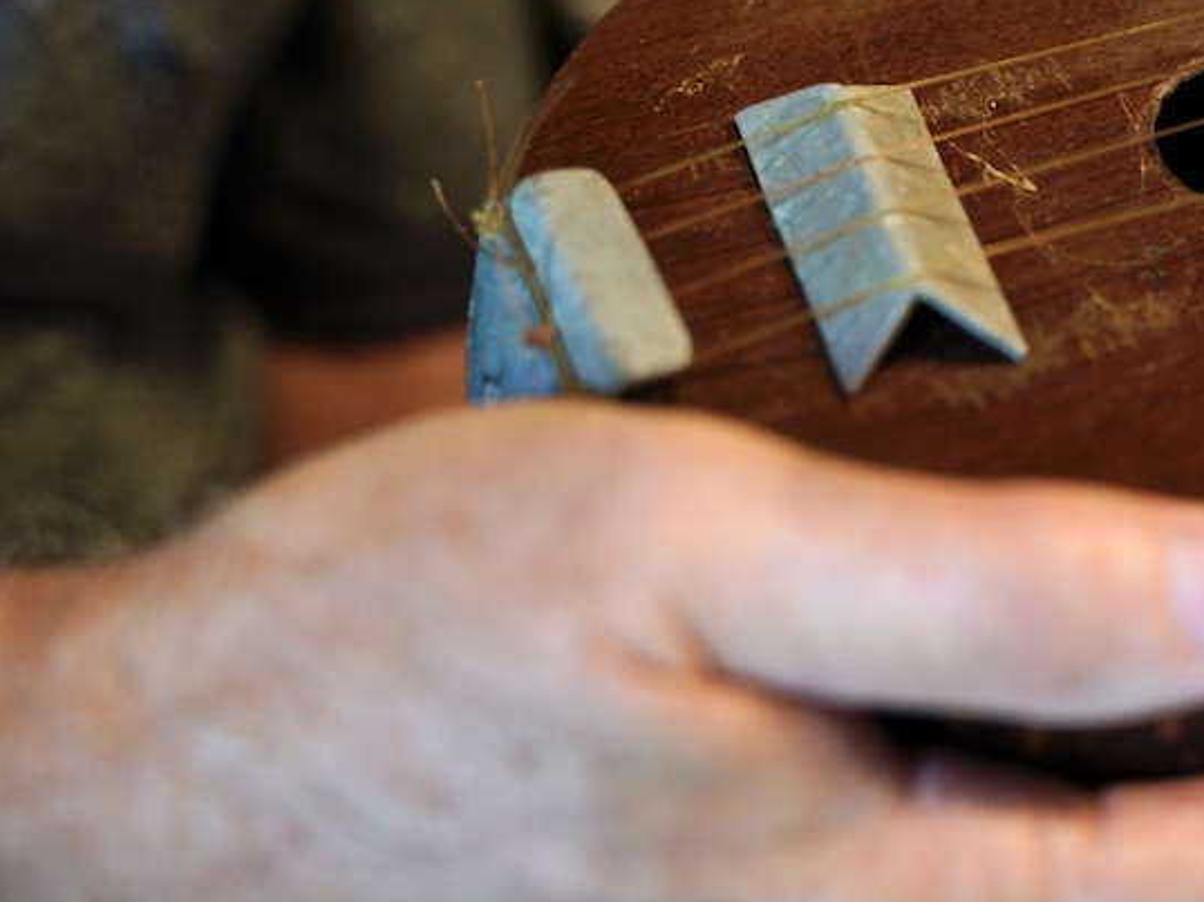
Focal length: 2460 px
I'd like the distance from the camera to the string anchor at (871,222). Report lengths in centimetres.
~24.7 centimetres.

